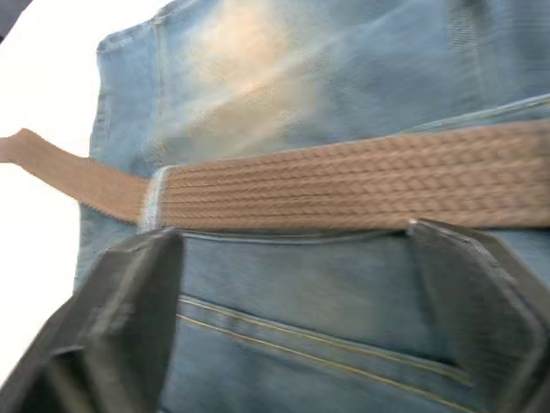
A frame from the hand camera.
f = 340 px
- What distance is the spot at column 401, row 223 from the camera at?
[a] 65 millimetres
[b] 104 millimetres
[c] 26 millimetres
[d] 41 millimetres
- b
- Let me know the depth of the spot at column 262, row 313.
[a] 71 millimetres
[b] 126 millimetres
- b
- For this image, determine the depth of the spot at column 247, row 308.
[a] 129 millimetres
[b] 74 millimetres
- a
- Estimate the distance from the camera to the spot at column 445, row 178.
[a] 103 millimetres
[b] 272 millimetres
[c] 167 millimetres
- a
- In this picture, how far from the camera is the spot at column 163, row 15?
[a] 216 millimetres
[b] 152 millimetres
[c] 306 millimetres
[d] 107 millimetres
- c
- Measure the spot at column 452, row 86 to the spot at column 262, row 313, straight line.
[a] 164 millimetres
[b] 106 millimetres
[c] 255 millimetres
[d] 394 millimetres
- b
